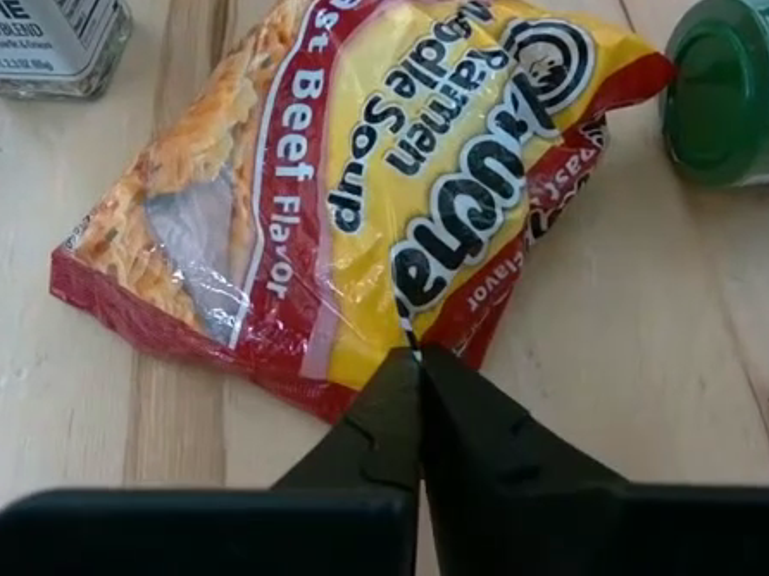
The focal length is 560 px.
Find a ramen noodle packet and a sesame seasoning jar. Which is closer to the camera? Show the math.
Ramen noodle packet: pixel (309, 233), depth ≈ 11.7 cm
Sesame seasoning jar: pixel (25, 14), depth ≈ 15.2 cm
Depths: 11.7 < 15.2
Answer: ramen noodle packet
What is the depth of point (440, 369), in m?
0.092
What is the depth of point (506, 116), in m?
0.120
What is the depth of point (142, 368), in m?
0.144
